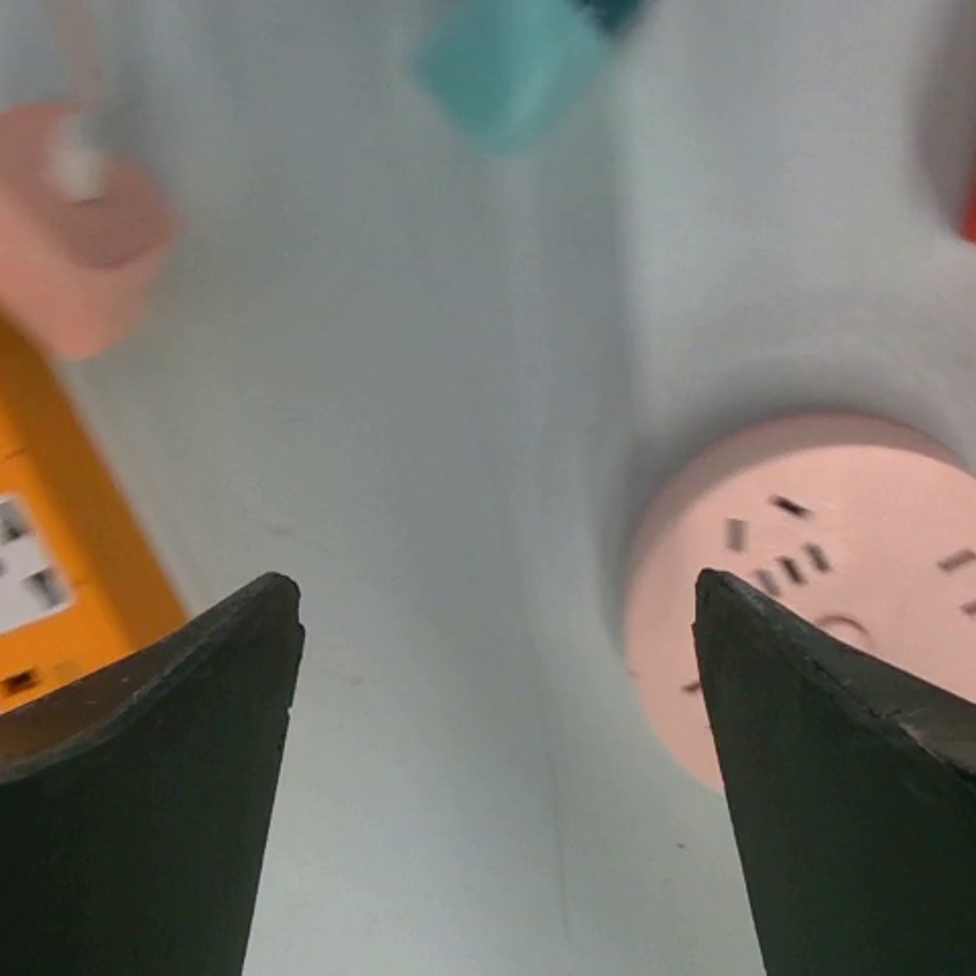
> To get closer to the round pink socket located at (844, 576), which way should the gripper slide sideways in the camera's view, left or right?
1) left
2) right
2) right
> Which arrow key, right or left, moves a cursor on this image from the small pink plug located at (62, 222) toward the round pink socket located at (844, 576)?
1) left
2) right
2) right
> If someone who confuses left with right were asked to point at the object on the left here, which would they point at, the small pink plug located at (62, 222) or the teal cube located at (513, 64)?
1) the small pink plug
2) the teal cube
2) the teal cube
